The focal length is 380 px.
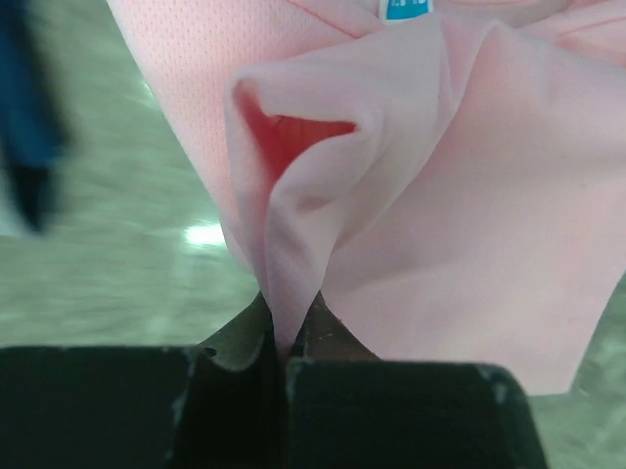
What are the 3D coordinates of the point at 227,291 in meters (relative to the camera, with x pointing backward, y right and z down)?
(-0.227, -0.050, 0.032)

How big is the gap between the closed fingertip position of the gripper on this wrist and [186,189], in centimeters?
9.1

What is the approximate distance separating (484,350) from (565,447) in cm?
14.1

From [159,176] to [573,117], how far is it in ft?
0.642

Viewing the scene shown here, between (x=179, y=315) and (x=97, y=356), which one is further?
(x=179, y=315)

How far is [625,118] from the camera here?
0.162 m

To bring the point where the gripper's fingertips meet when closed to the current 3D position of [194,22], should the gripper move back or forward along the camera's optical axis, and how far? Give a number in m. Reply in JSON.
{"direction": "back", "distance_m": 0.022}

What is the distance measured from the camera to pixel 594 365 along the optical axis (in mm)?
246

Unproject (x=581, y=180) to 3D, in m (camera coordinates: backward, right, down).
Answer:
(-0.178, 0.127, -0.027)

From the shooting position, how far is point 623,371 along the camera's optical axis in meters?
0.248

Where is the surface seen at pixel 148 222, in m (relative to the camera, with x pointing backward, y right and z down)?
(-0.210, -0.090, -0.008)

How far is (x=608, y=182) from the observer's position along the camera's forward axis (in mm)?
179

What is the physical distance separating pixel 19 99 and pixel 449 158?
19.3 centimetres

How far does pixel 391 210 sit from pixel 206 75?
0.096 meters

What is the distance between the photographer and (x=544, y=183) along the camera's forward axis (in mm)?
178

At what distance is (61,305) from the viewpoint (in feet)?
0.761

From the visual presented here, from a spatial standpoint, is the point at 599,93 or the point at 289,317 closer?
the point at 289,317

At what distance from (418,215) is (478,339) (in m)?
0.085

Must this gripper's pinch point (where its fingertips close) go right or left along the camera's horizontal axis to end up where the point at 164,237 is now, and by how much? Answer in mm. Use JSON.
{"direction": "left", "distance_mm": 76}

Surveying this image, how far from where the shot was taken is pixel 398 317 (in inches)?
7.86

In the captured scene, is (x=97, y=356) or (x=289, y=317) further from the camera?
(x=289, y=317)

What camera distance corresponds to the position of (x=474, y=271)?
7.61 inches

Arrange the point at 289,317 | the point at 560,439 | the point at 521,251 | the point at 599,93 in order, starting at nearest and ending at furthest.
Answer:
the point at 289,317 < the point at 599,93 < the point at 521,251 < the point at 560,439

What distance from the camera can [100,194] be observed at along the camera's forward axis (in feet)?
0.668

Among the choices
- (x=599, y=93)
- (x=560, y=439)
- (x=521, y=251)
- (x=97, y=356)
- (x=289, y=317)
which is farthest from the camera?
(x=560, y=439)

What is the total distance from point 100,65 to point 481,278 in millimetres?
213

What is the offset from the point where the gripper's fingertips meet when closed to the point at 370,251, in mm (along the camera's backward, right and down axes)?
(-34, 34, -11)
